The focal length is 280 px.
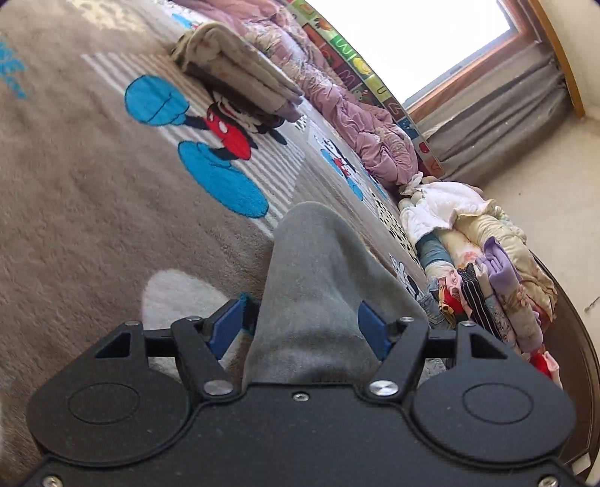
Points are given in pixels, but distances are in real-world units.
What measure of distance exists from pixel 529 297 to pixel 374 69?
153.7 centimetres

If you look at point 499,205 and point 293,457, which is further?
point 499,205

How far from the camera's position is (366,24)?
1303mm

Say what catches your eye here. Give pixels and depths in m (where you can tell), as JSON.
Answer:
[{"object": "grey garment", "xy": [315, 270]}, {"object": "brown cartoon-print blanket", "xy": [75, 187], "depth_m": 0.122}, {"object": "purple quilt", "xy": [360, 120], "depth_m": 1.399}]

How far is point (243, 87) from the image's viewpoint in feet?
1.270

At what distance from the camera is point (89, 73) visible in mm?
167

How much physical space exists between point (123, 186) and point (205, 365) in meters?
0.144

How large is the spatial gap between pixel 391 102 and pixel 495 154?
2.820 ft

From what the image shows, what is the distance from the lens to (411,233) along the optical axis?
103.9cm

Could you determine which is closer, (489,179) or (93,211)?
(93,211)

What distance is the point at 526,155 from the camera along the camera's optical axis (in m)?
1.520

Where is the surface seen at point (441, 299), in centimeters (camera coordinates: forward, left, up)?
(55.1, -31.0, -13.0)

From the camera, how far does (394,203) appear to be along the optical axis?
1396 millimetres

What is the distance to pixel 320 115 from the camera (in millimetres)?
1232

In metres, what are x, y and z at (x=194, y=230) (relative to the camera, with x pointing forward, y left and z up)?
(0.191, 0.077, 0.008)

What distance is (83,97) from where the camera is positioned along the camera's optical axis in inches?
5.98

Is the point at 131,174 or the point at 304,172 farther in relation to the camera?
the point at 304,172

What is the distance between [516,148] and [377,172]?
1271 millimetres
